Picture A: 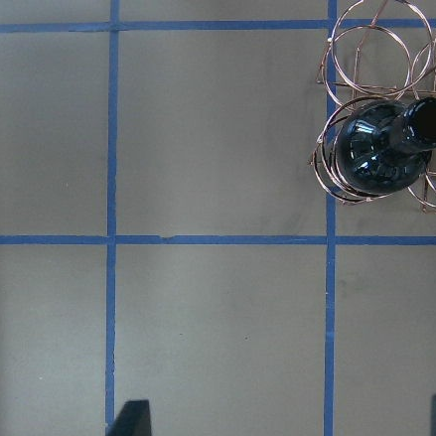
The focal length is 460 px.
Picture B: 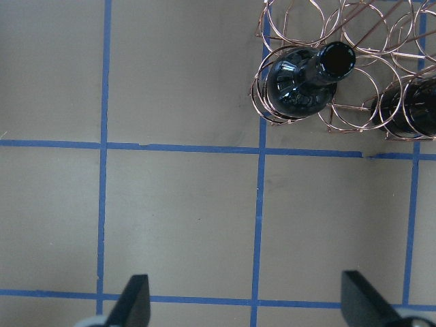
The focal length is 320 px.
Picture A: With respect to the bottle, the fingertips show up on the left side of the frame.
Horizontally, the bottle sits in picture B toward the right.
